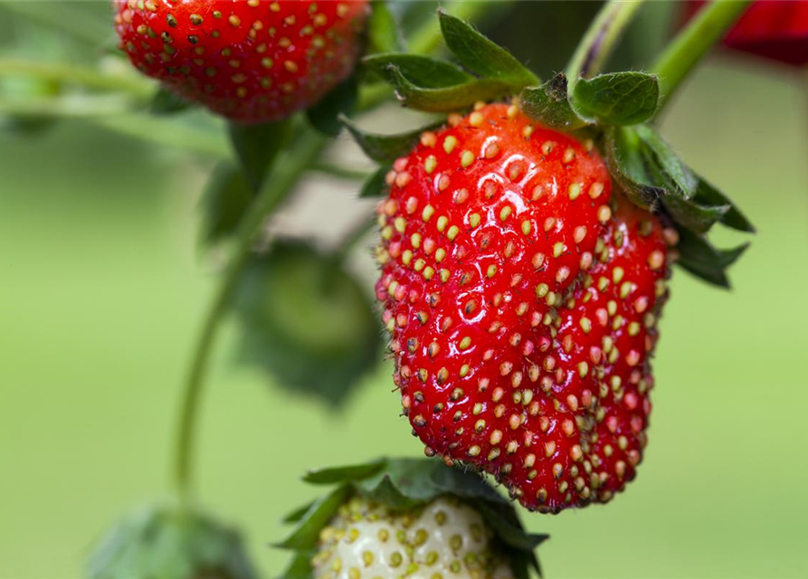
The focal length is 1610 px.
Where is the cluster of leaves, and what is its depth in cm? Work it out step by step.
Location: (564, 112)
Edge pixels: (375, 54), (752, 228)
Span in pixels = sqrt((752 - 375)**2 + (228 - 54)**2) = 415 px
Physical span ~ 4.0 cm
Depth = focal length * physical span / span in pixels = 1610 * 4.0 / 415 = 15.5 cm
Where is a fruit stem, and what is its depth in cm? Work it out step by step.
Location: (225, 293)
Edge pixels: (176, 491), (307, 130)
Span in pixels = sqrt((307 - 176)**2 + (491 - 130)**2) = 384 px
Physical span ~ 5.0 cm
Depth = focal length * physical span / span in pixels = 1610 * 5.0 / 384 = 21.0 cm
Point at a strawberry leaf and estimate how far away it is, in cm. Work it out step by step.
Location: (446, 93)
Edge pixels: (395, 93), (510, 91)
Span in pixels = sqrt((510 - 395)**2 + (93 - 91)**2) = 115 px
Physical span ~ 1.1 cm
Depth = focal length * physical span / span in pixels = 1610 * 1.1 / 115 = 15.4 cm
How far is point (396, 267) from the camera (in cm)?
15.7
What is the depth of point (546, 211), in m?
0.154
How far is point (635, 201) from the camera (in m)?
0.157
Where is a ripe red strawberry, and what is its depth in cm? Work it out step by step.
Location: (518, 307)
Edge pixels: (474, 115), (568, 506)
Span in pixels = sqrt((568 - 474)**2 + (506 - 115)**2) = 402 px
Physical span ~ 3.8 cm
Depth = focal length * physical span / span in pixels = 1610 * 3.8 / 402 = 15.2 cm
